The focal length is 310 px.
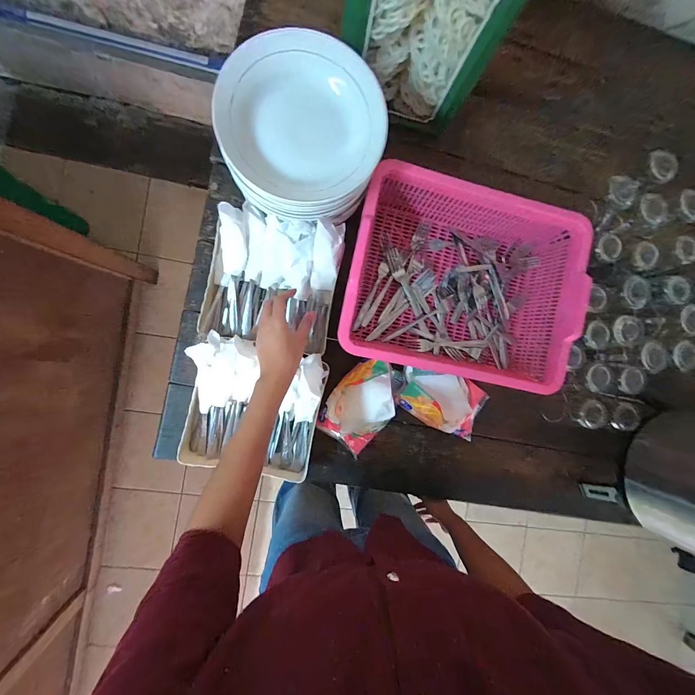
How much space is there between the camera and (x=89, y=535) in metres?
1.028

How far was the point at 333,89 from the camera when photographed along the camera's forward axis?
0.410 m

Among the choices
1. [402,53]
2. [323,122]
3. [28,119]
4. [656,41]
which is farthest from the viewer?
[28,119]

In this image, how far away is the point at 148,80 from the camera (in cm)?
108.8

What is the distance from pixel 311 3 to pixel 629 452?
1.033m

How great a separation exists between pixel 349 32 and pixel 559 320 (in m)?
0.565

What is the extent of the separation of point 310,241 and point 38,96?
147.1 cm

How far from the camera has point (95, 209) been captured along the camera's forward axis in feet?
3.935

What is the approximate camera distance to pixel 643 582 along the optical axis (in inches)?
55.02

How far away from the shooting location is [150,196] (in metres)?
1.189

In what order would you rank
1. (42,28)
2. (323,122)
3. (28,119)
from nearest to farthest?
(323,122) → (42,28) → (28,119)

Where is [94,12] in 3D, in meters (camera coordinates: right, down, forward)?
(-0.774, -1.023, 0.961)

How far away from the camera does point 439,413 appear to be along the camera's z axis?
0.562m

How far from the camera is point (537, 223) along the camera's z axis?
573 mm

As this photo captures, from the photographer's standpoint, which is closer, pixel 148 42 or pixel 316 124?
pixel 316 124

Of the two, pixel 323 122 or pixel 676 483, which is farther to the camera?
pixel 676 483

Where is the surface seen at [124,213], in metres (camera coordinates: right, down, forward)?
(-0.851, -0.513, 1.200)

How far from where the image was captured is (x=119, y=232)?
119.1 centimetres

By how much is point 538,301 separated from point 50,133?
1.800 m

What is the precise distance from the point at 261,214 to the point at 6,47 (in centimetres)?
137.2

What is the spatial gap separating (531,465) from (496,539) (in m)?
0.977

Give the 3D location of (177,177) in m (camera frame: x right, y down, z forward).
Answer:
(-0.743, -0.741, 1.370)

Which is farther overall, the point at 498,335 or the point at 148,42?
the point at 148,42
